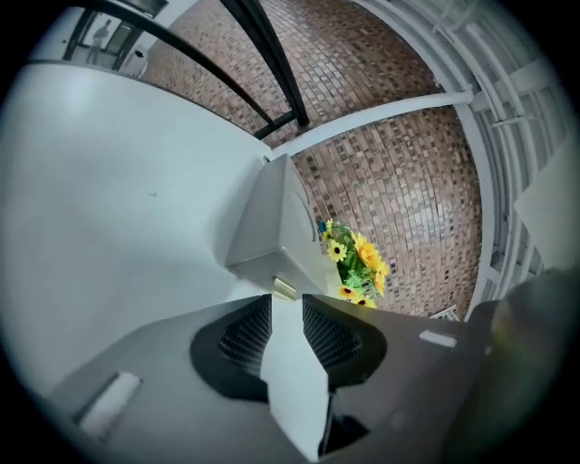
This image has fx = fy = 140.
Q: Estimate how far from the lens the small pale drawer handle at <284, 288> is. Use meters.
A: Approximately 0.123 m
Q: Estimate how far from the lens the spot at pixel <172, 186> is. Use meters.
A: Approximately 0.097 m
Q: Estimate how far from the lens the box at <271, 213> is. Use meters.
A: Approximately 0.125 m
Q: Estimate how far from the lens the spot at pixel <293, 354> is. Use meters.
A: Approximately 0.160 m
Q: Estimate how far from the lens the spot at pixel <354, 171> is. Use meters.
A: Approximately 0.929 m
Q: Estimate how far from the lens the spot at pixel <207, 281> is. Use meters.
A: Approximately 0.102 m
